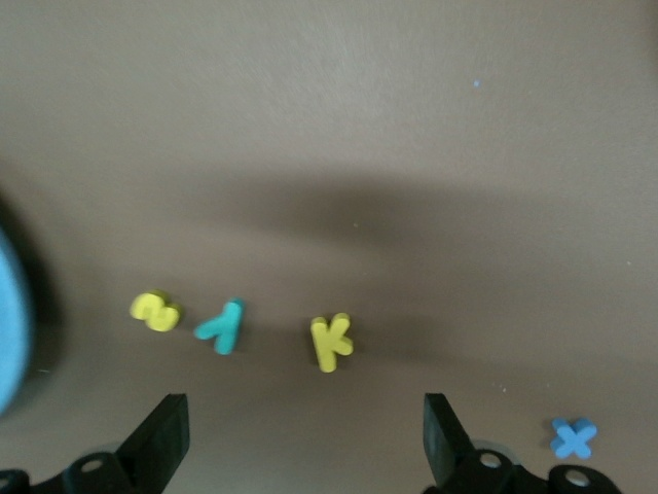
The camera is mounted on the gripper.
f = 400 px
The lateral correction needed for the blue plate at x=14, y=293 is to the left.
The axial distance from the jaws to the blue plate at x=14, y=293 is 4.6 cm.
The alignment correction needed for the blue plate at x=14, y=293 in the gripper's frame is 15.6 cm to the left and 3.6 cm up.
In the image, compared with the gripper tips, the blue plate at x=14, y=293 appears higher.
